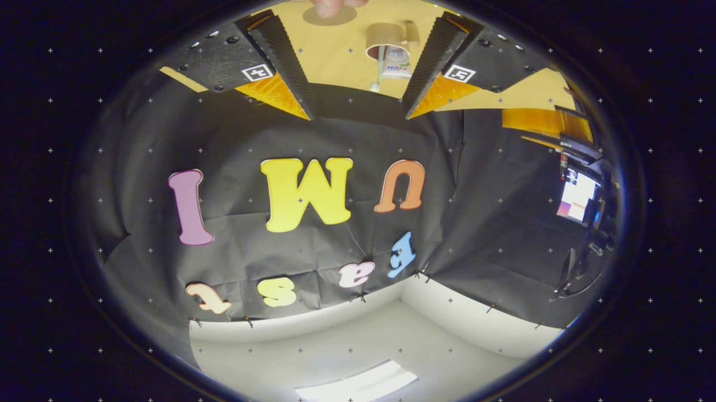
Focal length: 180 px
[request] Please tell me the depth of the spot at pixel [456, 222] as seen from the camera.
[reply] 115.2 centimetres
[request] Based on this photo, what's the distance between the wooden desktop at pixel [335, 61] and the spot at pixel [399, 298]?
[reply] 272.9 centimetres
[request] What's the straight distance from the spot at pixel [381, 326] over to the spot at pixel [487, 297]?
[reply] 130.9 centimetres
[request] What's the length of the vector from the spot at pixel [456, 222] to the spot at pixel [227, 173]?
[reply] 136.4 centimetres
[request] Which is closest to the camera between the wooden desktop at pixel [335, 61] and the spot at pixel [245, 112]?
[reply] the wooden desktop at pixel [335, 61]
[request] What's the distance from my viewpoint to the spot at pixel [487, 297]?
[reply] 90.6 centimetres
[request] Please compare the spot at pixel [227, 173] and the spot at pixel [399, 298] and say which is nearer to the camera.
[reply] the spot at pixel [227, 173]
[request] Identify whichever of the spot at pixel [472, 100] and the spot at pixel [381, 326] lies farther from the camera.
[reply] the spot at pixel [381, 326]
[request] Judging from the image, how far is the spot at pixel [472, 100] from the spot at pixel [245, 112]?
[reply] 91.1 centimetres
